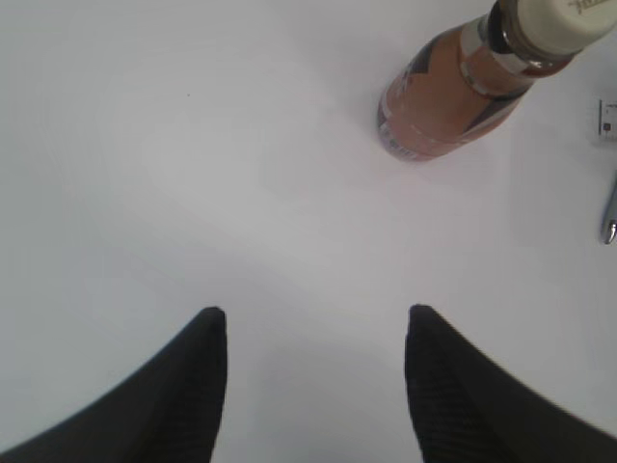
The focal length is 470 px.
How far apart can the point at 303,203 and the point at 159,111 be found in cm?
10.4

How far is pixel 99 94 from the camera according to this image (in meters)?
0.286

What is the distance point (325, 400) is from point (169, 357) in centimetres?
22.1

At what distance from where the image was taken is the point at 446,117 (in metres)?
0.230

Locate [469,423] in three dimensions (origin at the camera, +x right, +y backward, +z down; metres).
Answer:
(0.027, -0.079, 0.034)

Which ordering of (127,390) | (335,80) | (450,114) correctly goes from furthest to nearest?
(335,80)
(450,114)
(127,390)

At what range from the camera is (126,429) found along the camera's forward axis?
6.9 centimetres

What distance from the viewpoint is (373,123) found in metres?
0.309

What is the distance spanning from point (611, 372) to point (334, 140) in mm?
244

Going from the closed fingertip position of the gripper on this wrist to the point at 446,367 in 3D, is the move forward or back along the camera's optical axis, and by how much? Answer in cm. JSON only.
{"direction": "back", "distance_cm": 3.1}

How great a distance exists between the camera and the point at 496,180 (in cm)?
31.9

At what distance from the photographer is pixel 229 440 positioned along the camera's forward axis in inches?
11.10

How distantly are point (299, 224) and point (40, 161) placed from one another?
0.155 meters

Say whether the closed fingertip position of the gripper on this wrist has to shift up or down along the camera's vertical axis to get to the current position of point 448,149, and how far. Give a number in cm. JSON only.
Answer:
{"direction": "up", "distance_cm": 6.9}

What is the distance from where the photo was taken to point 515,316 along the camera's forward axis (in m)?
0.315

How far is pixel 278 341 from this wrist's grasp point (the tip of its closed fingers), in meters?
0.177

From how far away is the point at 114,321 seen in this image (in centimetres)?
27.7

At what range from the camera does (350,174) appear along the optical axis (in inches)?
11.99

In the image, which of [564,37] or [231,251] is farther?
[231,251]

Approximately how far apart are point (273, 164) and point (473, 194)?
13.4cm

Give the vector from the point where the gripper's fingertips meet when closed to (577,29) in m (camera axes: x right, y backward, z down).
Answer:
(0.087, -0.038, -0.094)

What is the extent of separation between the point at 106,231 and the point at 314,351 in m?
0.144

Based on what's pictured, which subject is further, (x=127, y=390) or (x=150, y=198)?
(x=150, y=198)

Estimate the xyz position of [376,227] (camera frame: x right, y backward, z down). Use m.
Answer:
(0.044, -0.305, 0.007)

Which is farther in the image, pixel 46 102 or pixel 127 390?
pixel 46 102

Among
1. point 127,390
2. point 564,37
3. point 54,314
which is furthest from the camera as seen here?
point 54,314

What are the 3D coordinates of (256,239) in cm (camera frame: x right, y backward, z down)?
(-3.2, -29.3, 1.5)
